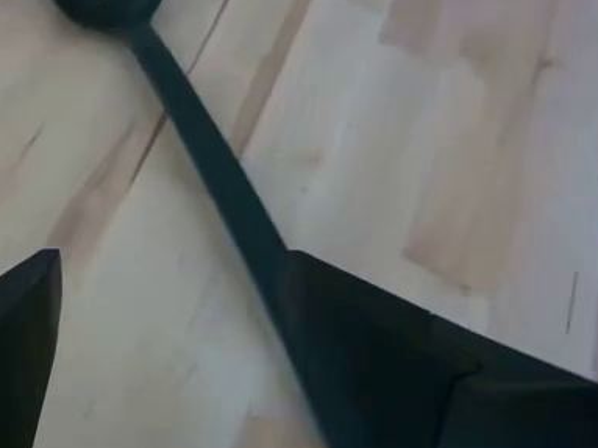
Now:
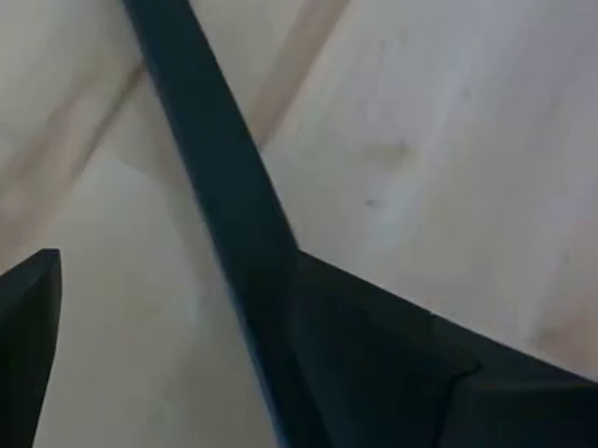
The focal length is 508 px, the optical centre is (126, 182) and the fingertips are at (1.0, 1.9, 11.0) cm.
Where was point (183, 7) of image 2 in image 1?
[183, 80]
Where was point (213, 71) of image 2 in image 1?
[206, 117]
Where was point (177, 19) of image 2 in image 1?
[181, 87]
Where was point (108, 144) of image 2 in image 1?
[146, 165]
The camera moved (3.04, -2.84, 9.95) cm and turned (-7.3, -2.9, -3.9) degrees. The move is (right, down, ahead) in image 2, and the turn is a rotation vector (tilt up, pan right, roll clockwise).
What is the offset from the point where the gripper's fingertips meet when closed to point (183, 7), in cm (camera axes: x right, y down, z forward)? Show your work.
Match in image 1: (183, 80)
Lens distortion: small
Without the rotation = (183, 80) rotated by (7.3, 2.9, 3.9) degrees = (221, 15)
Shift in x = 221 - 183 = 38 px
Pixels from centre = 221 - 126 = 95 px
Depth = (focal length * move right - pixels from centre * move ahead) / shift = (508 * 3.04 - 95 * 9.95) / 38 = (1544.32 - 945.25) / 38 = 599.07 / 38 = 15.8 cm
Right of the camera = (x - centre x) * depth / focal length = (183 - 126) * 15.8 / 508 = 1.8 cm
Down from the camera = (y - centre y) * depth / focal length = (7 - 182) * 15.8 / 508 = -5.4 cm
From the fingertips = (right, down, depth) - fingertips = (1.8, -5.4, 15.8) - (1.0, 1.9, 11.0) = (0.8, -7.3, 4.8) cm
Between the fingers? no
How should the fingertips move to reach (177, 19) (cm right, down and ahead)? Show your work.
Match in image 1: (181, 87)
Lens distortion: small
Without the rotation = (181, 87) rotated by (7.3, 2.9, 3.9) degrees = (218, 22)
Shift in x = 218 - 177 = 41 px
Pixels from centre = 218 - 126 = 92 px
Depth = (focal length * move right - pixels from centre * move ahead) / shift = (508 * 3.04 - 92 * 9.95) / 41 = (1544.32 - 915.4) / 41 = 628.92 / 41 = 15.3 cm
Right of the camera = (x - centre x) * depth / focal length = (177 - 126) * 15.3 / 508 = 1.5 cm
Down from the camera = (y - centre y) * depth / focal length = (19 - 182) * 15.3 / 508 = -4.9 cm
From the fingertips = (right, down, depth) - fingertips = (1.5, -4.9, 15.3) - (1.0, 1.9, 11.0) = (0.5, -6.8, 4.3) cm
Between the fingers? no
